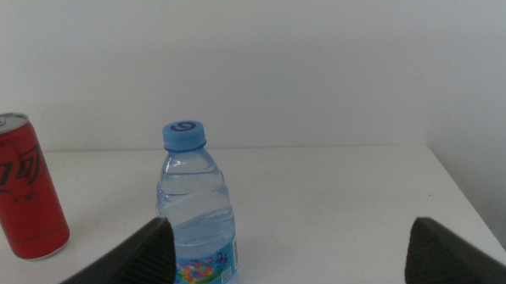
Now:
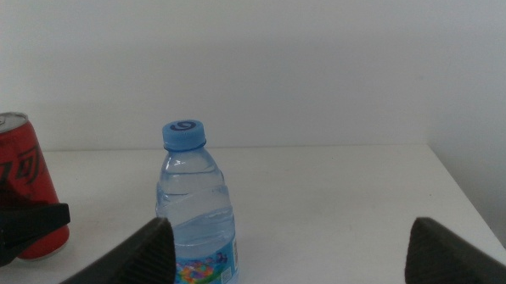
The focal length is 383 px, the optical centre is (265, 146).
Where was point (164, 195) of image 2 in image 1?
[164, 195]
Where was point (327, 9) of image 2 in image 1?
[326, 10]
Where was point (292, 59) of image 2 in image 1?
[292, 60]
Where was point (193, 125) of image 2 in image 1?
[193, 125]
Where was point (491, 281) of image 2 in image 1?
on the gripper
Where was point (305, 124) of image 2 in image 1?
[304, 124]
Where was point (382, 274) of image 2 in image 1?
[382, 274]
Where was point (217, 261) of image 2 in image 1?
[218, 261]
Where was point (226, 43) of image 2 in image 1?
[226, 44]
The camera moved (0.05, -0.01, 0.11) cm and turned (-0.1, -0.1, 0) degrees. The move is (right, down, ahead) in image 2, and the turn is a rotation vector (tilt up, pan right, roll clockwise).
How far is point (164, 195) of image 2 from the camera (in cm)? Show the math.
Match in image 1: (164, 195)
Lens distortion: small
Without the rotation = (164, 195) rotated by (0.1, 0.1, 0) degrees = (165, 194)
Parallax in x = 165 - 164 = 1 px, too small to triangulate
Depth by eye: about 31.0 cm
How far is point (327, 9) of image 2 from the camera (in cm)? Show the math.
Match in image 1: (326, 10)
Lens distortion: small
Without the rotation = (326, 10) rotated by (0.1, 0.1, 0) degrees = (327, 9)
Parallax in x = 327 - 327 = 0 px, too small to triangulate
Depth by eye: about 56.9 cm
